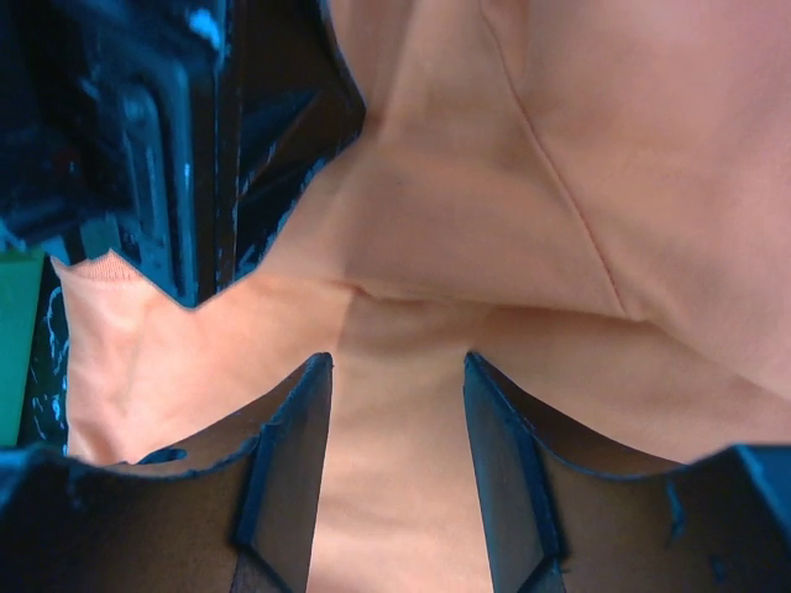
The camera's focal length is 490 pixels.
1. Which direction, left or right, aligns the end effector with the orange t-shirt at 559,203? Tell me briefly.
right
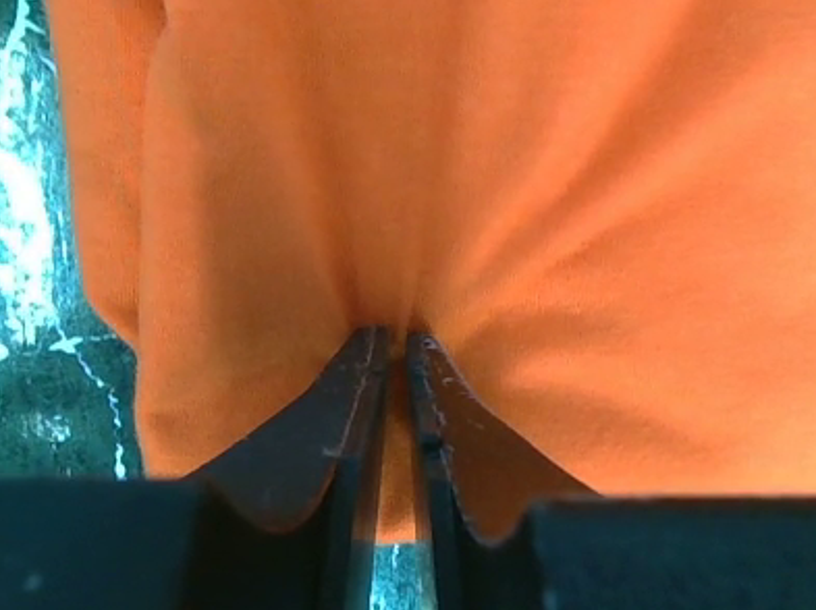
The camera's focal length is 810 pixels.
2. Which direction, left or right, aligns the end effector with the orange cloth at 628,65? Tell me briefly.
right
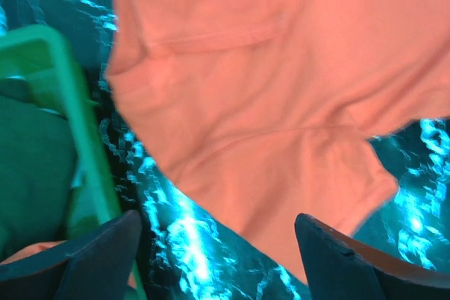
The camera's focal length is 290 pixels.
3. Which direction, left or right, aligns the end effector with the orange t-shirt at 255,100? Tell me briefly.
right
